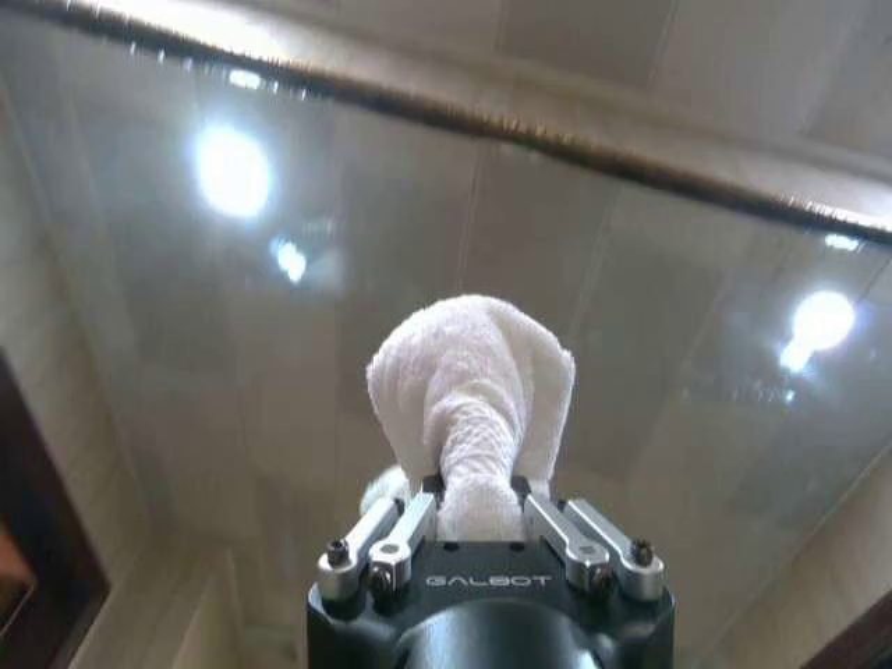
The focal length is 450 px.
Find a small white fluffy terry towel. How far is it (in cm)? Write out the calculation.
Position in the image: (468, 382)
Endpoints: (397, 461), (573, 373)
Apparent size = √((573 − 397)² + (461 − 373)²) = 197 px
Physical size ≈ 9.1 cm
Depth = focal length × physical size ÷ apparent size = 450 × 9.1 ÷ 197 = 20.8 cm
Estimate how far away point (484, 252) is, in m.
0.88
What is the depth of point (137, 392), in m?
1.14
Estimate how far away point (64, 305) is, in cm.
99.4
